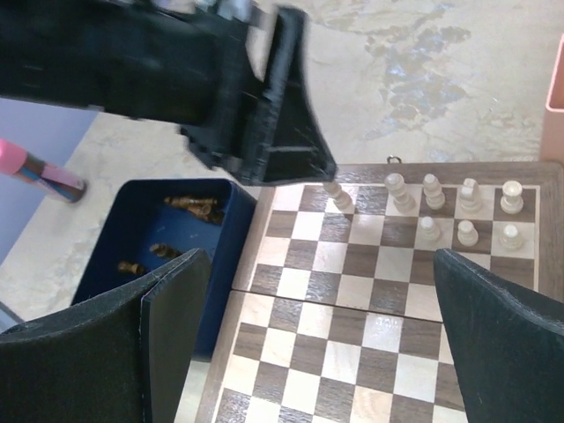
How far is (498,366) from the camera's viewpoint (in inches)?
3.49

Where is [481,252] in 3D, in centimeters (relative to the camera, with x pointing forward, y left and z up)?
(28.8, -15.9, -3.3)

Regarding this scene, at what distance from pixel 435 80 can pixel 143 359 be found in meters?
0.412

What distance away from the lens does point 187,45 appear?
0.205 meters

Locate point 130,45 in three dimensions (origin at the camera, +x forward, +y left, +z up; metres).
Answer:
(0.190, 0.071, 0.079)

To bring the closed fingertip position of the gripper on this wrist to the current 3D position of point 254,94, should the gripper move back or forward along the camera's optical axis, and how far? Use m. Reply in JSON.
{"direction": "forward", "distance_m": 0.074}

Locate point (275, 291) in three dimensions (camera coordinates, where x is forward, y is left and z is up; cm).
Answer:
(36.6, 0.5, -7.6)

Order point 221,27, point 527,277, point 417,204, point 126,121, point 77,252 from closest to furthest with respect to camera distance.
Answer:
point 221,27 → point 527,277 → point 417,204 → point 77,252 → point 126,121

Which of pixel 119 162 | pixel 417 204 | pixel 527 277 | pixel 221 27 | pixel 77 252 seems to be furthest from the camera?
pixel 119 162

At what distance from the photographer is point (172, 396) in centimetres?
11.8

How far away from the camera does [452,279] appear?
122 millimetres

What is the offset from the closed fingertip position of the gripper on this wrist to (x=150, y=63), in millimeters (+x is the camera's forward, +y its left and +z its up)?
(47, 79, 90)

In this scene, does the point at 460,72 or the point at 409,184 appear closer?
the point at 409,184

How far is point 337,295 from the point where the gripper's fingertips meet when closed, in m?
0.196

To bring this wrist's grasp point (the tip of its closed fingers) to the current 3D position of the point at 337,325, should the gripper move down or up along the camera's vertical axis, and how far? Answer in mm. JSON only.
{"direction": "down", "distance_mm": 80}

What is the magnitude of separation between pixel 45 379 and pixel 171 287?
5.1cm

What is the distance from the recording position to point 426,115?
15.52 inches

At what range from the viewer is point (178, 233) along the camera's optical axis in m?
0.496

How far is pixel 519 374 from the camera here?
7.8 cm

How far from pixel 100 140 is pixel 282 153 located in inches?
21.17

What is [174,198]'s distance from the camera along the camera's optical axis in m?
0.501

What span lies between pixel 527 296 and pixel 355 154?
1.114 ft

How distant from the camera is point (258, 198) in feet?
1.392

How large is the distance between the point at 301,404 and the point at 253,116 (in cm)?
23.2

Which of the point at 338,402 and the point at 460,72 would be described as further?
the point at 460,72

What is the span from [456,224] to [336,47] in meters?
0.310

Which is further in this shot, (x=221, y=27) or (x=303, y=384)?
(x=303, y=384)
